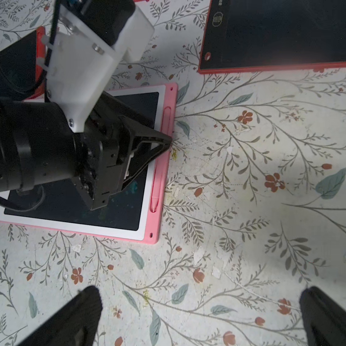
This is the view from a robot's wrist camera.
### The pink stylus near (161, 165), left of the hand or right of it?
The side of the gripper that the pink stylus near (161, 165) is on is the left.

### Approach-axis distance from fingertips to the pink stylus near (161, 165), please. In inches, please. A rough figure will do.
The forward offset of the pink stylus near (161, 165) from the gripper's fingertips along the approach axis is 6 in.

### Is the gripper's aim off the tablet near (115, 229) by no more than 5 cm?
no

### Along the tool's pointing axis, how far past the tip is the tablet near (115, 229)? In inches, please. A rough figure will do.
Measured along the approach axis, the fingertips are short of the tablet near (115, 229) by 5 in.

